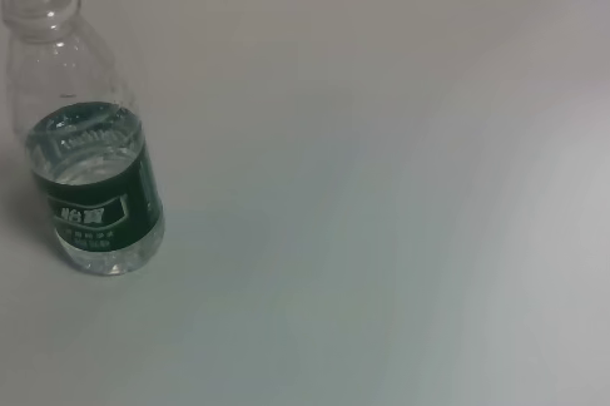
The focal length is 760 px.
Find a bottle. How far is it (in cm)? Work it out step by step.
Pixel: (77, 124)
Opposite edges: (24, 148), (137, 115)
Span in the image = √((137 - 24)² + (148 - 115)²) = 118 px
True span ≈ 5.3 cm
Depth = focal length × true span / span in the image = 760 × 5.3 / 118 = 34.1 cm
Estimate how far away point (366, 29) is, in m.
0.57
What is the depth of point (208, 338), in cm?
40.2
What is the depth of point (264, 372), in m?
0.39
